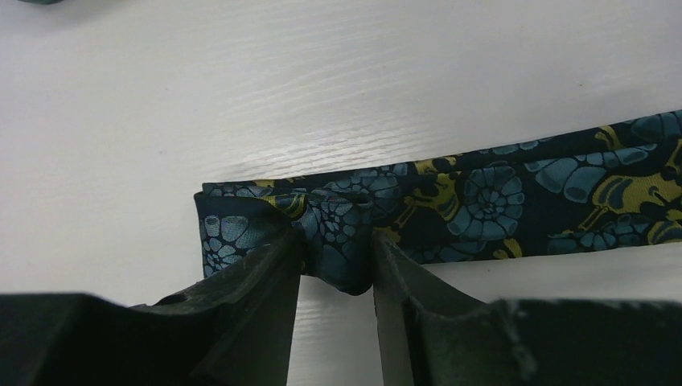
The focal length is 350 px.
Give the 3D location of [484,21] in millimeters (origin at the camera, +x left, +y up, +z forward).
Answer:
(-67, 84, 166)

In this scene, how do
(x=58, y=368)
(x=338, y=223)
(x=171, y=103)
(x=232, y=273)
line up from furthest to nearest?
(x=171, y=103) > (x=338, y=223) > (x=232, y=273) > (x=58, y=368)

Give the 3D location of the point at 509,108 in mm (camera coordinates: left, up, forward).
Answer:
(-78, 42, 165)

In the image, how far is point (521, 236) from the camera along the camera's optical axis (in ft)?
0.52

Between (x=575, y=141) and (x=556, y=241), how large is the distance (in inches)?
1.83

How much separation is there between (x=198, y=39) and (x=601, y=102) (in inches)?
7.91

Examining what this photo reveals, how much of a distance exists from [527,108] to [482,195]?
48 millimetres

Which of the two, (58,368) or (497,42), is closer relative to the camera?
(58,368)

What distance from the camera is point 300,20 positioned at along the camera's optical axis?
0.574 feet

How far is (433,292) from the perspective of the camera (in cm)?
8.0

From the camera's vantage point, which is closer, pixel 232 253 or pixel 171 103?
pixel 232 253

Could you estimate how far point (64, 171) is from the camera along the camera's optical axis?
0.619ft

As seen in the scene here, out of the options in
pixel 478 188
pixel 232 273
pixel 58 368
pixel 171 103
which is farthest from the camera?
pixel 171 103

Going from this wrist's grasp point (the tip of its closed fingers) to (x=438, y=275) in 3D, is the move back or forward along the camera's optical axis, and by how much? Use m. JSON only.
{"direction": "forward", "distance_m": 0.019}

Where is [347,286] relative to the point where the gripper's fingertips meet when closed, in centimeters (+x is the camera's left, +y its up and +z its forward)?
(-0.5, -1.9, -1.3)

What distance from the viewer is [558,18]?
0.533 feet

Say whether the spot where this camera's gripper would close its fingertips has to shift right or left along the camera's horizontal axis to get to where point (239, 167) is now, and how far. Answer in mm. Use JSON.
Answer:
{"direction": "left", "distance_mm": 50}

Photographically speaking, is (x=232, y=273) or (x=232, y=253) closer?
(x=232, y=273)

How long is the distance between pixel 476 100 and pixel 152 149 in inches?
6.59

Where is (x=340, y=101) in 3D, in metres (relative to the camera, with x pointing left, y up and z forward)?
(0.003, 0.047, 0.173)

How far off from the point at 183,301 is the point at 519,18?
0.599 ft

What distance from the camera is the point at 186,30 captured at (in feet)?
0.59

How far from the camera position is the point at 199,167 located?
0.594 feet

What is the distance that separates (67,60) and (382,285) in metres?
0.21

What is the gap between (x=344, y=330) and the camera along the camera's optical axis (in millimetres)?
174

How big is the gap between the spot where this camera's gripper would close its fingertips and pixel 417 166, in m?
0.05

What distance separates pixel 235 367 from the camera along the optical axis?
0.07 m
